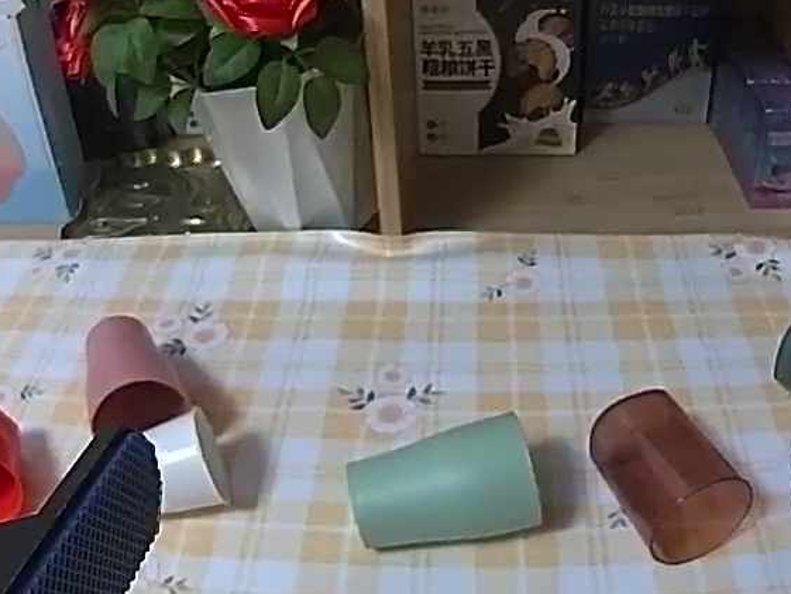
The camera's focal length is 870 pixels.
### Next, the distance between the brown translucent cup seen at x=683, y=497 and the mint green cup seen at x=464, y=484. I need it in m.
0.122 metres

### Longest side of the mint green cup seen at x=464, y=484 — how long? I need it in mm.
105 millimetres

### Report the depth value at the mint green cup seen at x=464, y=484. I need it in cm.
47.3 centimetres

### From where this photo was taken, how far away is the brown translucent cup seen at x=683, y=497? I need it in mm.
449 millimetres

